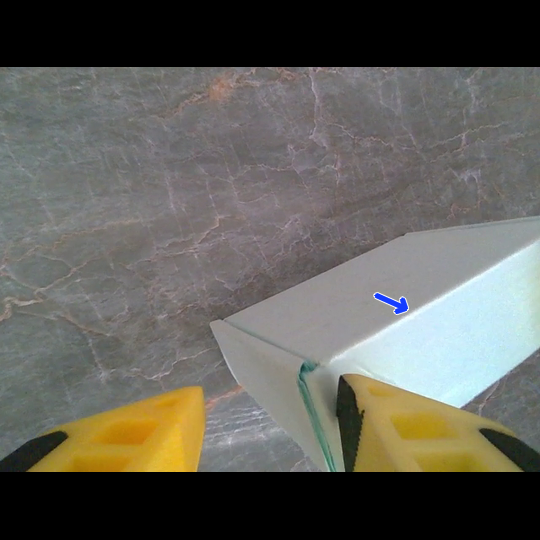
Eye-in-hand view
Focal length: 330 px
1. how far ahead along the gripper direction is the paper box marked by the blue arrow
~26 mm
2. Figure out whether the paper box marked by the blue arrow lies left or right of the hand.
Right
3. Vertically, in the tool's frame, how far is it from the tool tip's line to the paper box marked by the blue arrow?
12 mm up
